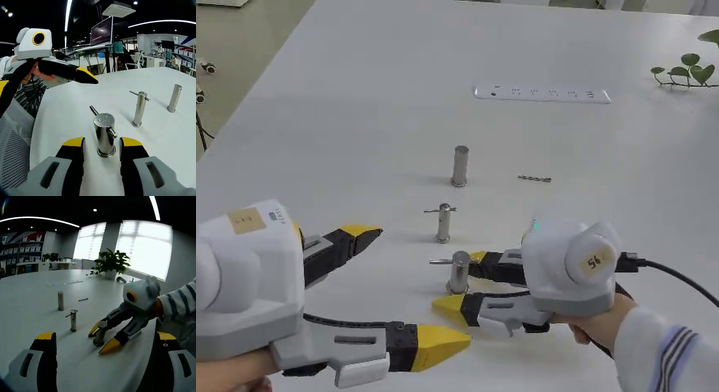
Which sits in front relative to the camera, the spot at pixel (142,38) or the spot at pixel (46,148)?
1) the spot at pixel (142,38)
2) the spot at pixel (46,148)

2)

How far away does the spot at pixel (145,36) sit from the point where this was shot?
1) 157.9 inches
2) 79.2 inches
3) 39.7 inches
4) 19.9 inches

1)

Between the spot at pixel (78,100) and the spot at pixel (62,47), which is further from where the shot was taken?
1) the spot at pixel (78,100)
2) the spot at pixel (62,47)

2)

